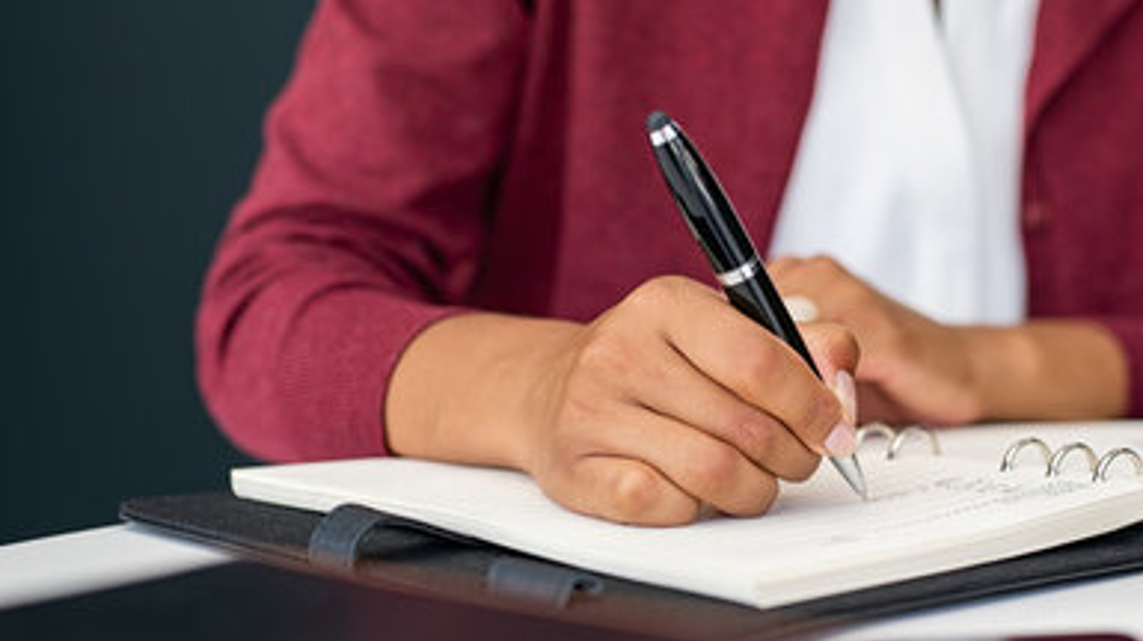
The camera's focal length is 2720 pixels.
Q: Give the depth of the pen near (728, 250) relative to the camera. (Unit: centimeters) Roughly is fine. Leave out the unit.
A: 67
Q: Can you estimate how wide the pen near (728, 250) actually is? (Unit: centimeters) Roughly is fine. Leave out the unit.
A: 1
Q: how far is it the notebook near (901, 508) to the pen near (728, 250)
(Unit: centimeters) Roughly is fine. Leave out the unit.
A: 8
